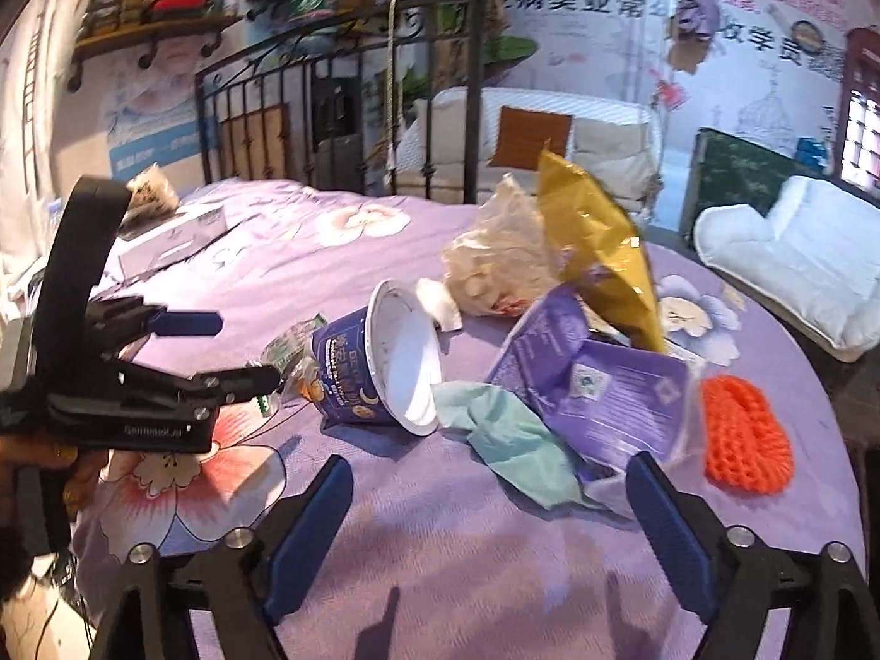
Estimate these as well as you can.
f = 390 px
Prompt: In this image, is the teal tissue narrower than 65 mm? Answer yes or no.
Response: yes

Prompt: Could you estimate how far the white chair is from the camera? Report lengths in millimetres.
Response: 1108 mm

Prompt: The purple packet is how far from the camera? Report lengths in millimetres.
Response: 186 mm

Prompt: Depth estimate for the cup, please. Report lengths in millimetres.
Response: 195 mm

